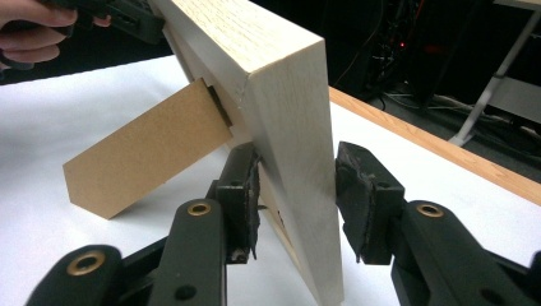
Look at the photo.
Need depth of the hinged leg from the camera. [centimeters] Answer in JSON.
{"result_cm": 21.1}
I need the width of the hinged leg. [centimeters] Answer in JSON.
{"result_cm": 5.0}
